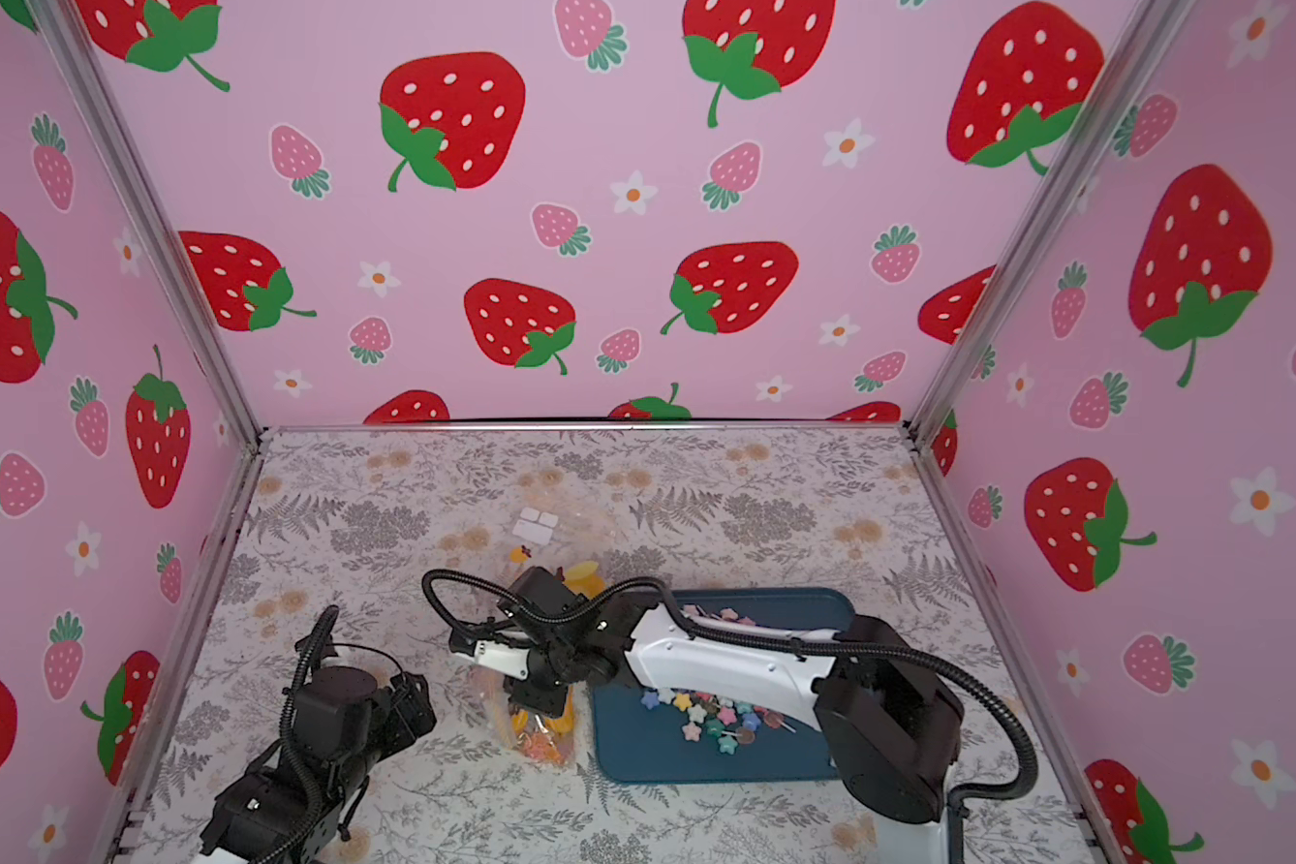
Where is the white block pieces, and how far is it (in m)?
(532, 524), 1.067 m
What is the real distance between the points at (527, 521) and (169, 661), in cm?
55.1
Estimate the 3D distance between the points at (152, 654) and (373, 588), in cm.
31.1
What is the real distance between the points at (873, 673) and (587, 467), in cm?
70.3
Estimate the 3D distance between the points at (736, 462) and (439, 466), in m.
0.505
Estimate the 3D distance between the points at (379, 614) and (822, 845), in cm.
64.0
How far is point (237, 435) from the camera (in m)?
1.242
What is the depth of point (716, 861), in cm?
80.8
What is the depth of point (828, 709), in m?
0.483
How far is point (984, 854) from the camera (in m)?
0.808
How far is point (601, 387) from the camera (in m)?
1.232
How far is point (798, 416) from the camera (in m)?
1.291
